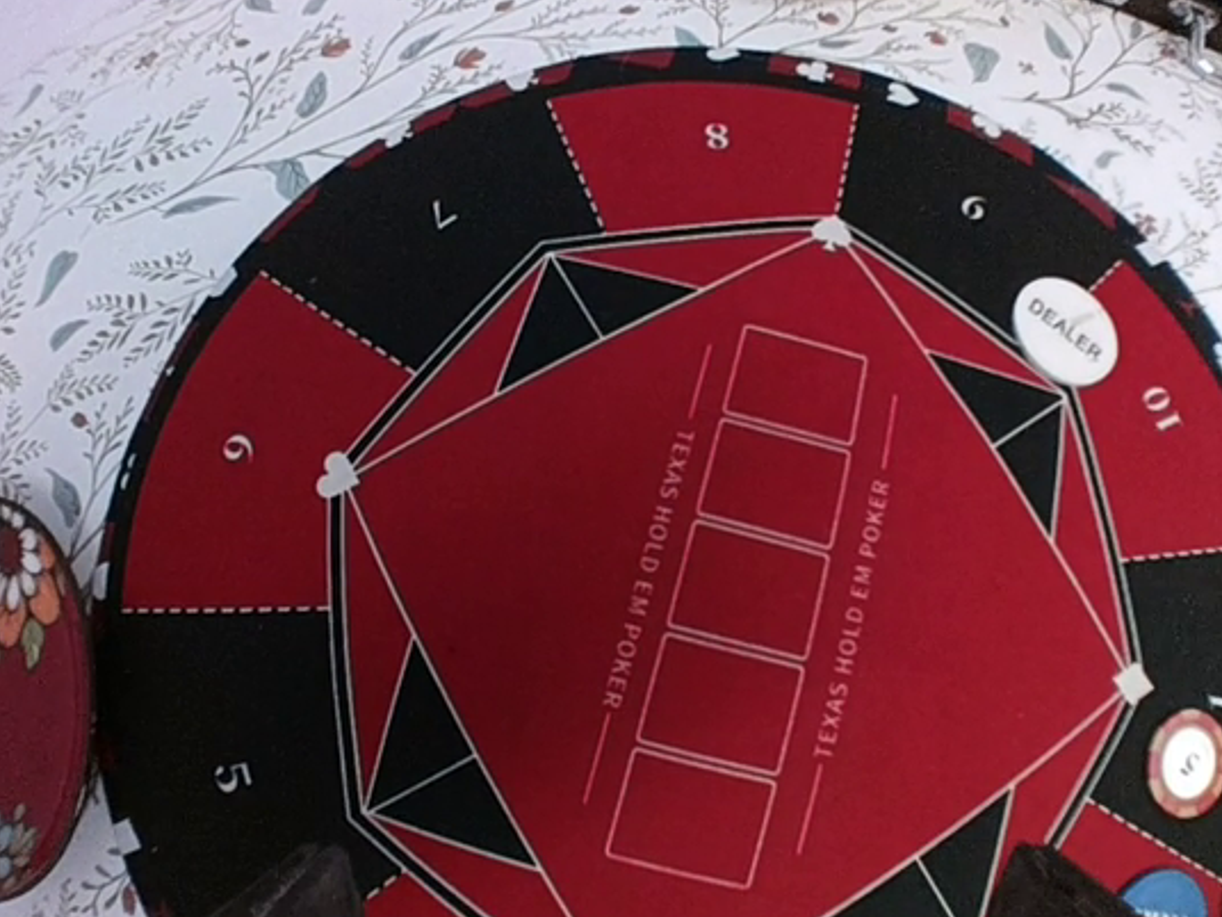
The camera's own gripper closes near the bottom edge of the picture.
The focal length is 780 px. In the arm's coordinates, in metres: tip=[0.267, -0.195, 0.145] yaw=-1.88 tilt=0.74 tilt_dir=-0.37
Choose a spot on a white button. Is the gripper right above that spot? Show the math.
White button: pixel (1061, 325)
Where the gripper would land: (653, 802)
Offset right in the image ≈ 0.160 m
Offset up in the image ≈ 0.168 m
Image right, in the arm's axes = (cos(yaw), sin(yaw)) = (cos(-1.88), sin(-1.88)) = (-0.304, -0.953)
Image up, in the arm's axes = (-sin(yaw), cos(yaw)) = (0.953, -0.304)
Move = offset right · image right + offset up · image up = 0.160 · (-0.304, -0.953) + 0.168 · (0.953, -0.304) = (0.111, -0.204) m
Target = tip + move = (0.267, -0.195) + (0.111, -0.204) = (0.378, -0.399) m
Length of the move = √(0.111² + (-0.204)²) = 0.232 m
Lined up (within 0.02 m)? 0.232 ≥ 0.02, so no
